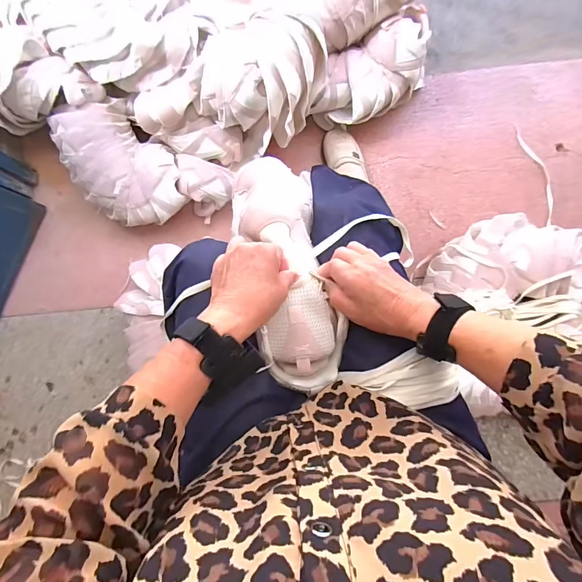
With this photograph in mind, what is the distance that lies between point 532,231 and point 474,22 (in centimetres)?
57.7

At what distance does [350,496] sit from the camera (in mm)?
235

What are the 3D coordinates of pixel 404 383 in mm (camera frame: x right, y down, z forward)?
(123, 100, 393)

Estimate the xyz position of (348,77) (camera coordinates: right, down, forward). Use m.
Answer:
(0.124, -0.459, 0.783)

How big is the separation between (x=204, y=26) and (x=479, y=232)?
27.65 inches

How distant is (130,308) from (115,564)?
0.585 meters

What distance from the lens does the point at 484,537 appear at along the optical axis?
0.183m

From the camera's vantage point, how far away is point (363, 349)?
42.4 cm

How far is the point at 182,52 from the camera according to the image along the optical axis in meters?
0.709

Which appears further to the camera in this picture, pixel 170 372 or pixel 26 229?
pixel 26 229

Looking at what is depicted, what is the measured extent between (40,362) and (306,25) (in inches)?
37.04

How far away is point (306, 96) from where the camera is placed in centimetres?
71.9

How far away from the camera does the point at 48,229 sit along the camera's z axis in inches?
35.81

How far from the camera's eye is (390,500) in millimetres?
219

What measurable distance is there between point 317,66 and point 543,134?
1.935 ft

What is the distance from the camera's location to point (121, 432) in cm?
24.4

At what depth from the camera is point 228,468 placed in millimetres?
311

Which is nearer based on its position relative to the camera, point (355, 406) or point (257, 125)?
point (355, 406)

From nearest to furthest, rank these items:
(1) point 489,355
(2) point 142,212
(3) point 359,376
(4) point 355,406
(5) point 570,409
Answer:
(5) point 570,409 → (1) point 489,355 → (4) point 355,406 → (3) point 359,376 → (2) point 142,212

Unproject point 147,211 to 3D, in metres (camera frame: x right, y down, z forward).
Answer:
(-0.319, -0.177, 0.811)

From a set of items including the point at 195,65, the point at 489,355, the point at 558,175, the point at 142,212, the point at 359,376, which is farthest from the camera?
the point at 558,175

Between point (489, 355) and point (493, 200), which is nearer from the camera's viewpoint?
point (489, 355)

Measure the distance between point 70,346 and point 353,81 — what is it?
0.894m
